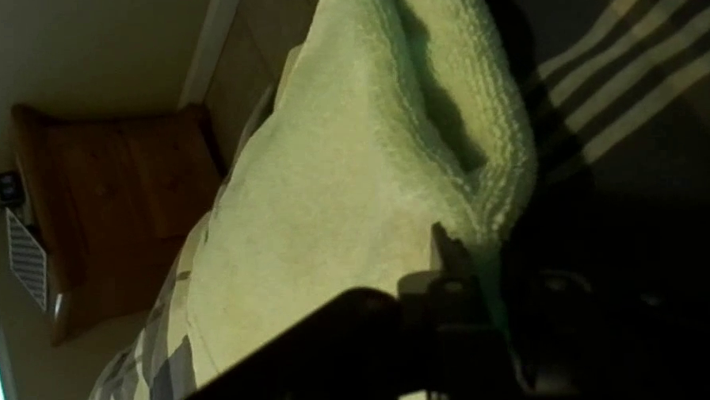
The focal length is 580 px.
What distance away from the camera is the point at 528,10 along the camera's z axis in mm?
202

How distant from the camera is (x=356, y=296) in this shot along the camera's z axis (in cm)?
12.2

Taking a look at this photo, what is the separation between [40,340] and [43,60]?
1.016 metres

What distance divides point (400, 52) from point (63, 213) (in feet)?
6.640

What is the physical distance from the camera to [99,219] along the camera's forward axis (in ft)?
6.629

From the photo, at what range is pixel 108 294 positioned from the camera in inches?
79.28

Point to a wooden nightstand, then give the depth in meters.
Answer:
[116,206], 2.075 meters

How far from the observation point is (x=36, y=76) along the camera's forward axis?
6.452 feet

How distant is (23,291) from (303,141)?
7.695 feet

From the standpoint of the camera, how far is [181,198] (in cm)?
219.9

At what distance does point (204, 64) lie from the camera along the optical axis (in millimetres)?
2263

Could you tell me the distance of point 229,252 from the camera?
0.361 meters

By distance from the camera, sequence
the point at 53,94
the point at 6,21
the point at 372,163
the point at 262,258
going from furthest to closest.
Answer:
the point at 53,94 → the point at 6,21 → the point at 262,258 → the point at 372,163

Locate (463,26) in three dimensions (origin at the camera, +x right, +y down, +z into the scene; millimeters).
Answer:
(39, -62, 204)

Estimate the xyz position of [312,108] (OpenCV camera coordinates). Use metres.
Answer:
(-0.019, -0.042, 0.266)

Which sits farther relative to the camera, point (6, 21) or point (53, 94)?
point (53, 94)

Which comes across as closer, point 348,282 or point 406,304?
point 406,304

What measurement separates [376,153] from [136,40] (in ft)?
6.688
